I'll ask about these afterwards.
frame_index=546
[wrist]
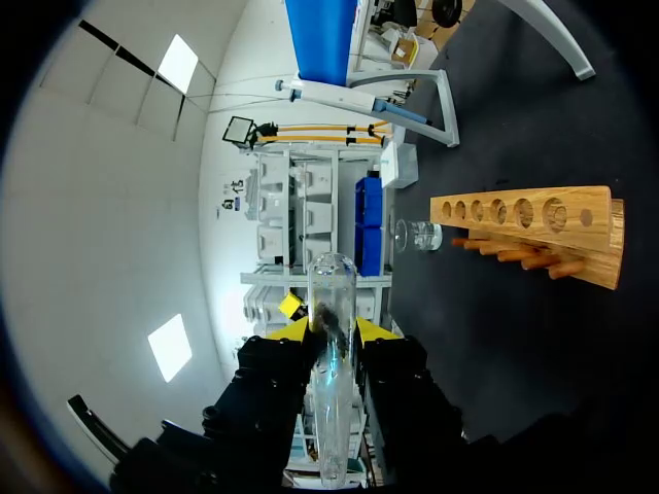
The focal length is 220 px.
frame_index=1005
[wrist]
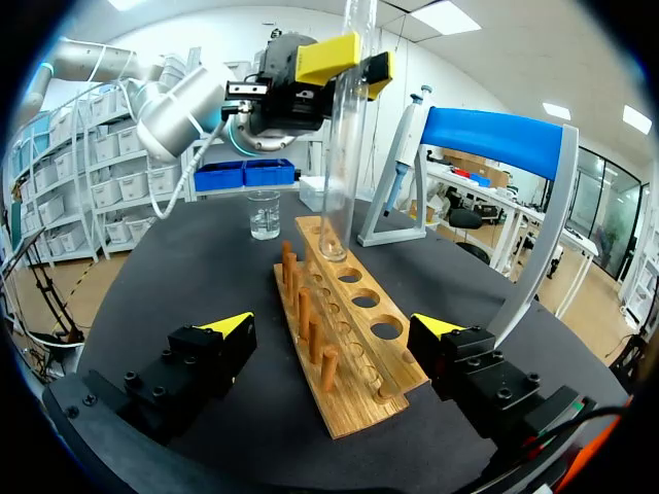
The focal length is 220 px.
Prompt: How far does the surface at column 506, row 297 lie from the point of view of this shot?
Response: Looks like 0.27 m.

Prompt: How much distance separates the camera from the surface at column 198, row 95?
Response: 0.20 m or so.

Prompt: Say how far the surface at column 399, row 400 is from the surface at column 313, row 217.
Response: I'd say 0.24 m.

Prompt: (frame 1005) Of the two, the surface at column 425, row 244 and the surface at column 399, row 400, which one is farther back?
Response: The surface at column 425, row 244.

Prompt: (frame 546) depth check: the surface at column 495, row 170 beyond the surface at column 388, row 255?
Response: No.

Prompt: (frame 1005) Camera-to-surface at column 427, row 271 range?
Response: It's 0.34 m away.

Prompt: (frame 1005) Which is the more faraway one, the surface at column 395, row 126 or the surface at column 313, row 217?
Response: The surface at column 395, row 126.

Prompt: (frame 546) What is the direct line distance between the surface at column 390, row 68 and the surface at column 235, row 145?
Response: My estimate is 2.19 m.

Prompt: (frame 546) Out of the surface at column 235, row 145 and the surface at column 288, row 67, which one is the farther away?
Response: The surface at column 288, row 67 is further away.

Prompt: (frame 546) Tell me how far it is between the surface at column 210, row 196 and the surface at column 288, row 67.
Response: My estimate is 1.97 m.

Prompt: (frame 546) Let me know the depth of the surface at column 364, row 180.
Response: It's 1.71 m away.

